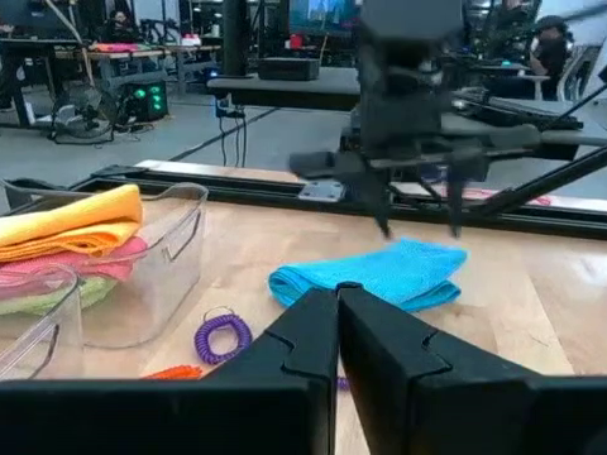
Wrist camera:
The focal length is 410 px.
Which is nearest the camera out of the surface at (211, 360) and the surface at (373, 424)? Answer in a sentence.
Answer: Comparing the surface at (211, 360) and the surface at (373, 424), the smaller distance from the camera belongs to the surface at (373, 424).
is the surface at (357, 248) nearer to camera compared to the surface at (557, 369)
Answer: No.
How far back from the surface at (288, 339) is the surface at (439, 218) along the optical axis? Roughly is fine. Answer in a sentence.
Answer: The range offset of the surface at (439, 218) beyond the surface at (288, 339) is 46 centimeters.
